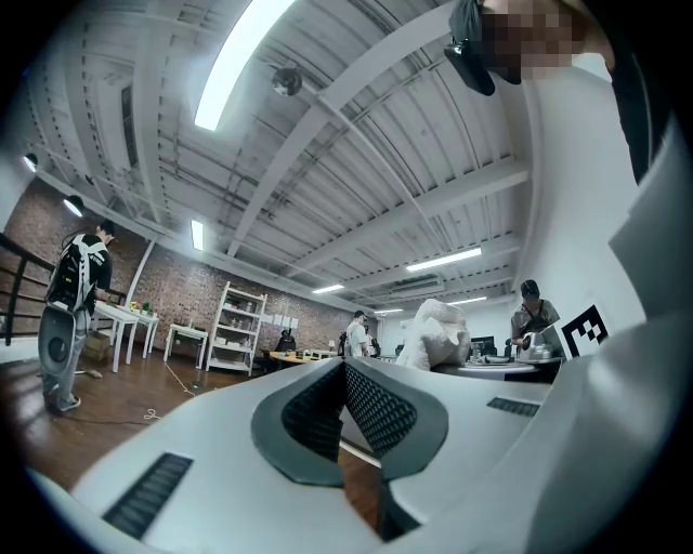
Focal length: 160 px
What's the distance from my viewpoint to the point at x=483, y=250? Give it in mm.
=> 2714 millimetres.
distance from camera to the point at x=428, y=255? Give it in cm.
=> 346.2 centimetres.
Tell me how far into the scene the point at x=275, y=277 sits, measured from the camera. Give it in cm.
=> 472.6 centimetres.
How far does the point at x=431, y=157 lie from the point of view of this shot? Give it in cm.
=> 151.3 centimetres.
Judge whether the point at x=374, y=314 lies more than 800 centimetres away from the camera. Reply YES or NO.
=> NO.
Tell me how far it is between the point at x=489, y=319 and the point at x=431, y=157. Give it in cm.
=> 571.6 centimetres.
